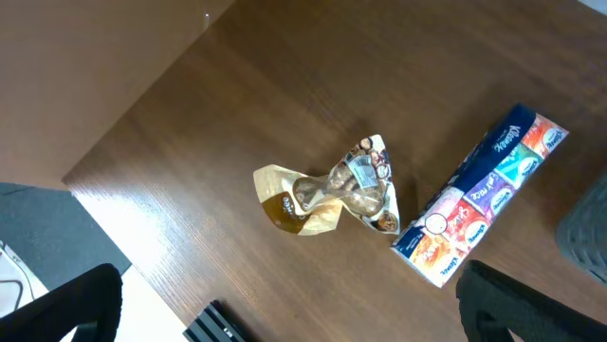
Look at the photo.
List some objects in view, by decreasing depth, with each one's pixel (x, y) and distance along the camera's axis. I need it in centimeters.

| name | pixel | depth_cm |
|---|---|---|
| clear plastic snack bag | [299, 203] | 44.1 |
| Kleenex tissue pack | [455, 219] | 39.7 |
| dark gray container | [581, 237] | 36.4 |

